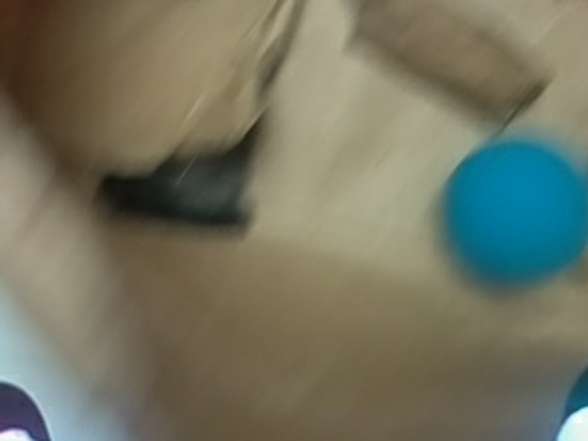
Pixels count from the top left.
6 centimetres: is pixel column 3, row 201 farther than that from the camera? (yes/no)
yes
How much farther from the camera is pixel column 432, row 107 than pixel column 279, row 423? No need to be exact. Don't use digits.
seven centimetres
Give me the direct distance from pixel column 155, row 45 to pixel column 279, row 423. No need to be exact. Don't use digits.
thirteen centimetres
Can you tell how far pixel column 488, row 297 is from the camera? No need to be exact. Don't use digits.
twenty centimetres
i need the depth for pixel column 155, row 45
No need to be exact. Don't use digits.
twenty-one centimetres
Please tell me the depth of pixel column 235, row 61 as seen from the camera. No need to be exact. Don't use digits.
twenty centimetres
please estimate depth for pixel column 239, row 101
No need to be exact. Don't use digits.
nineteen centimetres
